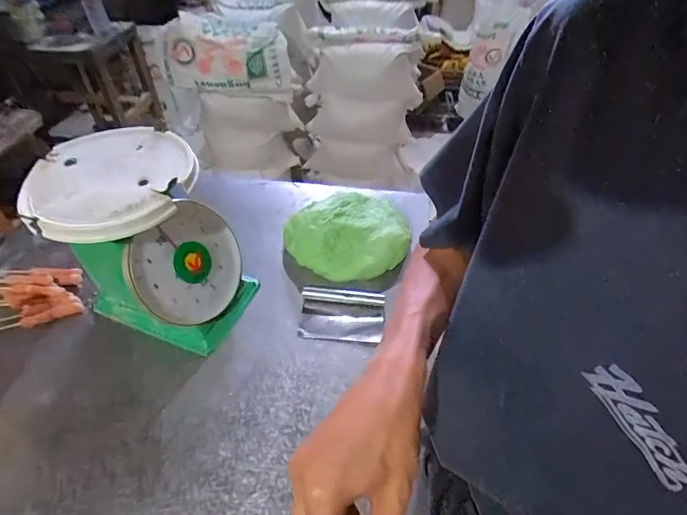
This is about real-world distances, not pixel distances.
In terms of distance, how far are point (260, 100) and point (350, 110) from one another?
33.5 centimetres

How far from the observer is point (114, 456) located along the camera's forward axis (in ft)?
1.79

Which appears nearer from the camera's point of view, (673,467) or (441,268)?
(673,467)

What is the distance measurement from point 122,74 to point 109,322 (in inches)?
58.81

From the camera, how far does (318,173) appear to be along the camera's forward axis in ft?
5.88

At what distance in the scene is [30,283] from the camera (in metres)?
0.71

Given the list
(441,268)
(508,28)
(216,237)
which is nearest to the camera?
(441,268)

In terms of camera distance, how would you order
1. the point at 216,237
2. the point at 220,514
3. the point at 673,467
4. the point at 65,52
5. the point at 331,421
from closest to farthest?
the point at 673,467 → the point at 331,421 → the point at 220,514 → the point at 216,237 → the point at 65,52

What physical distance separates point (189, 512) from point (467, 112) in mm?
2722

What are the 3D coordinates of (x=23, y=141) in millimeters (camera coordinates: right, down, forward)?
(-1115, -406, 1405)

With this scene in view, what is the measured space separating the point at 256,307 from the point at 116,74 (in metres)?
1.55

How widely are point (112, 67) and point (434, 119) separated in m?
1.79

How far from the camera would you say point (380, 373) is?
0.28m

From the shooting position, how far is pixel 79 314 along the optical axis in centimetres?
69.6

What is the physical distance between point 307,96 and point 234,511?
142.2cm

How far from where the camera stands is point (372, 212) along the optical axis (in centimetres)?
82.3

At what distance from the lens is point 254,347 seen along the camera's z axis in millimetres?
670

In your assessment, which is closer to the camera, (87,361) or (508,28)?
(87,361)

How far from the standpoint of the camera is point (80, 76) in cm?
164.9

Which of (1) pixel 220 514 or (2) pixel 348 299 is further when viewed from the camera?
(2) pixel 348 299

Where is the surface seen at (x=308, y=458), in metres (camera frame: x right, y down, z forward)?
(-0.022, 0.127, 0.253)

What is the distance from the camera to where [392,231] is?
0.80m

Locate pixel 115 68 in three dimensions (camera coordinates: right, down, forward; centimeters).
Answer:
(-97.0, -80.7, 171.6)
